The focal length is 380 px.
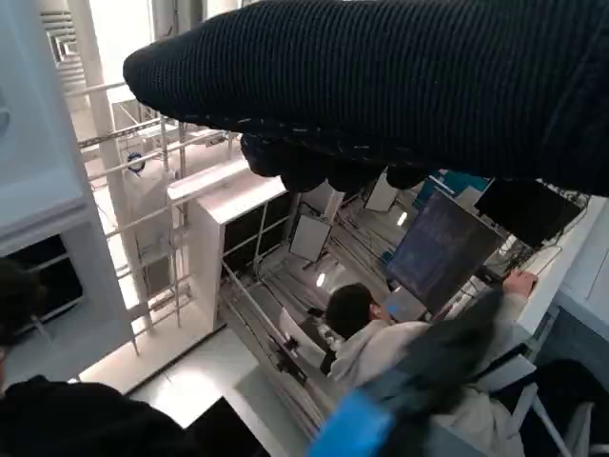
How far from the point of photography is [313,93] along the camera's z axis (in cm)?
6.7

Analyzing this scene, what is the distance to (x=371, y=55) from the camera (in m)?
0.061

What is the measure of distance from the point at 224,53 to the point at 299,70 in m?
0.017

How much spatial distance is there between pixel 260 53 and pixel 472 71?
36 millimetres

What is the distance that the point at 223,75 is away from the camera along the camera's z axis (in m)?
0.074

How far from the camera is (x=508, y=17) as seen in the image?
0.173ft

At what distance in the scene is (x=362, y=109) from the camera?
0.065m

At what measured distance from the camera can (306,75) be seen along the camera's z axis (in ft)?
0.217

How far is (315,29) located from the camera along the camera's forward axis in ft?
0.211

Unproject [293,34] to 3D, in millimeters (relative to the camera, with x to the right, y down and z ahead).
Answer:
(-2, -33, 66)

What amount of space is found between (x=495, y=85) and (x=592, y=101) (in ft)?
0.039

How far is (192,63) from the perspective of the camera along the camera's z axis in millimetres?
76

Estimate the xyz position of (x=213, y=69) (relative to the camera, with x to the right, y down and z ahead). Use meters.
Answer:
(-0.018, -0.031, 0.074)

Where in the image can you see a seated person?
(371, 333)
